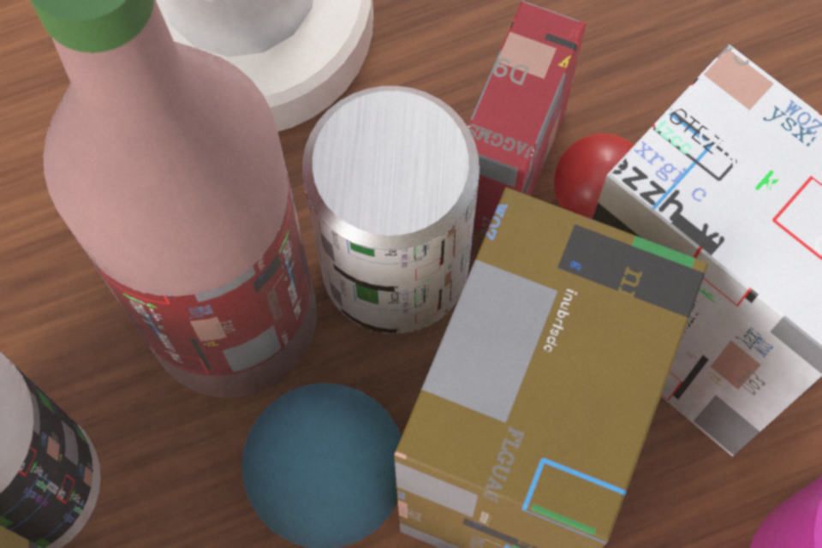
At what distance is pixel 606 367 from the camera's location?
1.481ft

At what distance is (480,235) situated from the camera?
648 millimetres

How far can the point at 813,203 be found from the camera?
0.478 meters

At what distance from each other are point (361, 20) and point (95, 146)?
25.3 cm

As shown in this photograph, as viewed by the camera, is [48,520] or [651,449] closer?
[48,520]

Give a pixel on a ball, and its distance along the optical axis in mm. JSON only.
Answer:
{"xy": [322, 466], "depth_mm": 548}

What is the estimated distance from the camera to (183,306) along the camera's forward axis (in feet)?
1.621

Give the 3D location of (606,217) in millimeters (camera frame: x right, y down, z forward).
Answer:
(70, -20, 511)

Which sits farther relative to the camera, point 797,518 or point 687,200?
point 797,518

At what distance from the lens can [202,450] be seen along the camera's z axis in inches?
24.31

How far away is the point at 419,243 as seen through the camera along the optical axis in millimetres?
522

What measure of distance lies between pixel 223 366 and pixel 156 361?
0.220ft

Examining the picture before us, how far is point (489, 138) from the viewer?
0.571 m

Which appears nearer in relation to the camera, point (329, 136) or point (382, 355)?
point (329, 136)

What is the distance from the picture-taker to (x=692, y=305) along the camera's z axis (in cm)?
45.8

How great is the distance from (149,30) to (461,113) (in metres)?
0.311

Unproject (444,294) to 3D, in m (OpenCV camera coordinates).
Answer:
(0.014, 0.008, 0.600)

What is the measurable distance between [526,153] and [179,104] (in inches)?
7.68
